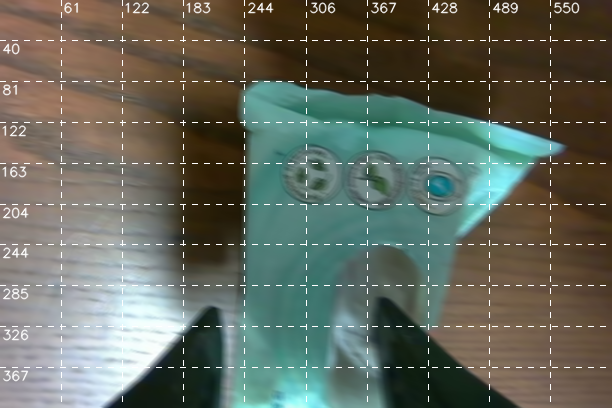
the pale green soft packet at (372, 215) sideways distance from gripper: Right by 2.2 cm
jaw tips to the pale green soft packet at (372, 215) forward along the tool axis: 1.8 cm
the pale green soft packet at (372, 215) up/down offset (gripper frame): Up by 2.6 cm
